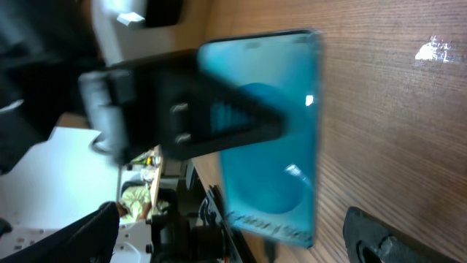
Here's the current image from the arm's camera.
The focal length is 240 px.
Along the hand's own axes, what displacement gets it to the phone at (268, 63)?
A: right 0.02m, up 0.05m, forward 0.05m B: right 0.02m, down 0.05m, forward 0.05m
A
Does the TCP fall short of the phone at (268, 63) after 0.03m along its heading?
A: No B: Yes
B
